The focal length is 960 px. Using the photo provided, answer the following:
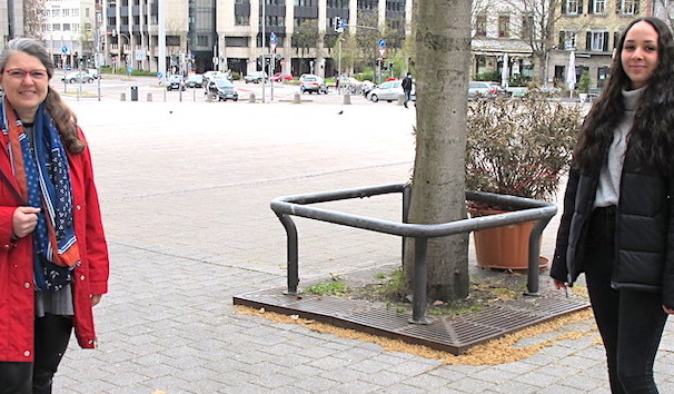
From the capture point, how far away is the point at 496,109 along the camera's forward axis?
790 cm

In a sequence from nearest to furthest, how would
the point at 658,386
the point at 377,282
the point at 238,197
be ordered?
the point at 658,386, the point at 377,282, the point at 238,197

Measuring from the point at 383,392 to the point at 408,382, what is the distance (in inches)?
8.5

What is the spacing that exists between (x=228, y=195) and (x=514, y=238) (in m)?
6.18

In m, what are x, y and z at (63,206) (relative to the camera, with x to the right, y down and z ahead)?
(-0.98, 0.03, 3.42)

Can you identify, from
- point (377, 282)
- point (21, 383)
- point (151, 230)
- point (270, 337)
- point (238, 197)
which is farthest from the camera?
point (238, 197)

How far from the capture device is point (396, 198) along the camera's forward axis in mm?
12794

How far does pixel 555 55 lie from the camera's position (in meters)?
75.8

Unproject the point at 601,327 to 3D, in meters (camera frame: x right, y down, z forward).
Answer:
(1.04, 0.52, 3.79)

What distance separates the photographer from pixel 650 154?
343cm

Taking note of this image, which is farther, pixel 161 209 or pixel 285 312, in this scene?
pixel 161 209

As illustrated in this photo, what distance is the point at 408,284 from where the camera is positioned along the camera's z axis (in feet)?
22.0

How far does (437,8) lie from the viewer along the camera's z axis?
21.0ft

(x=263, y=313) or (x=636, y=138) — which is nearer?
(x=636, y=138)

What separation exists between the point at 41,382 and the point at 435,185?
3.51m

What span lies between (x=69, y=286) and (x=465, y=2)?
3852 millimetres

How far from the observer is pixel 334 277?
753cm

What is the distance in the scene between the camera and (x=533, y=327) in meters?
6.19

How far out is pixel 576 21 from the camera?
72686 millimetres

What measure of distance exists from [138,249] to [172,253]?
0.38 meters

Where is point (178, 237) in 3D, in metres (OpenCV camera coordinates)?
(-1.62, 0.41, 9.77)

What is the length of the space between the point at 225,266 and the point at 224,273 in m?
0.29

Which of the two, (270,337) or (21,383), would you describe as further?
(270,337)
